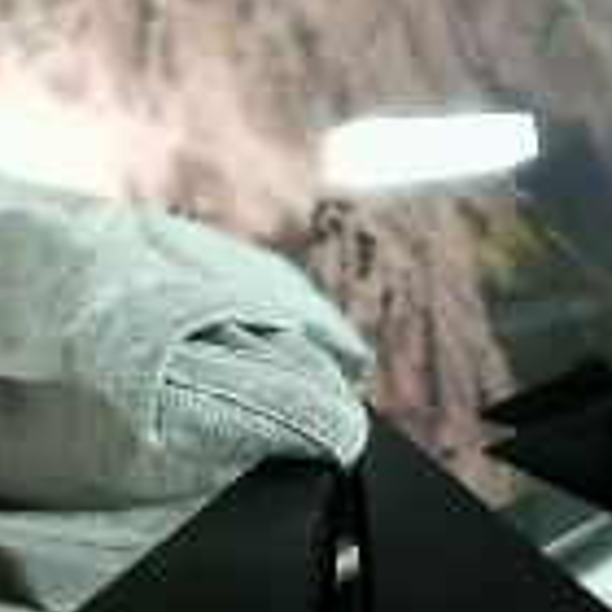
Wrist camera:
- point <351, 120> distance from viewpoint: 66.5 cm
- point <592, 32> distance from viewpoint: 87.7 cm
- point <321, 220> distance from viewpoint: 63.5 cm
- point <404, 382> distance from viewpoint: 66.8 cm
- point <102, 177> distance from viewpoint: 52.6 cm
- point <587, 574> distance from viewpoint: 74.8 cm
